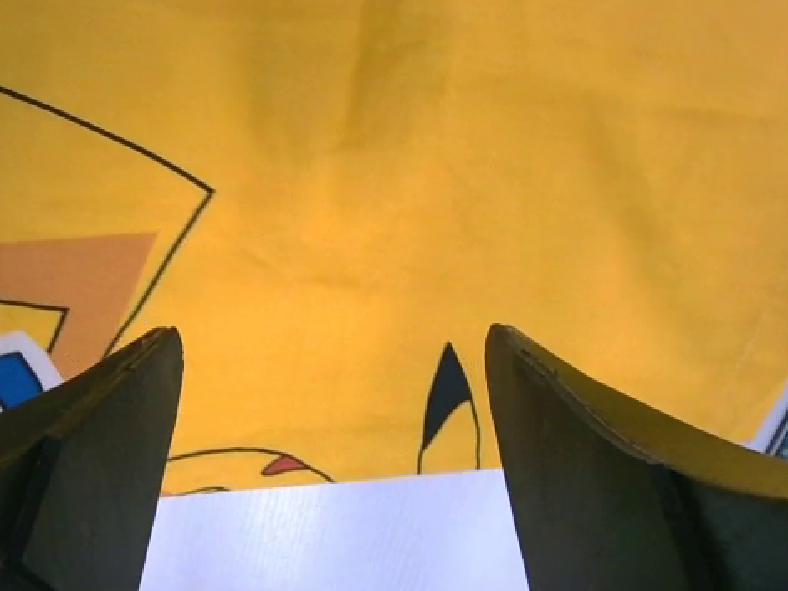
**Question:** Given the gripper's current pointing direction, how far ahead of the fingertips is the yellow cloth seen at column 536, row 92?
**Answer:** 0.116 m

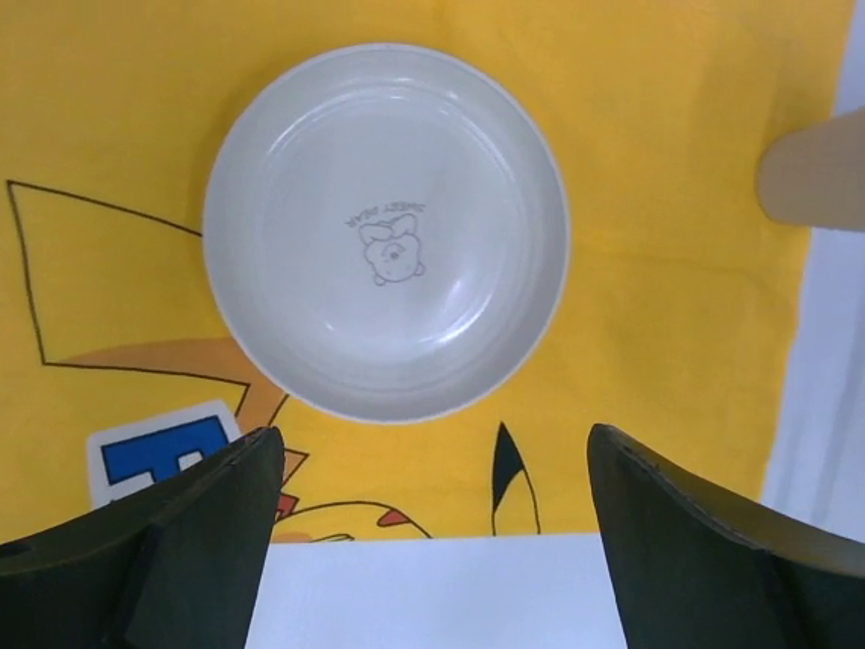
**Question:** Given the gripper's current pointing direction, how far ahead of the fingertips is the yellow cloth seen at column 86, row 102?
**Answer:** 0.198 m

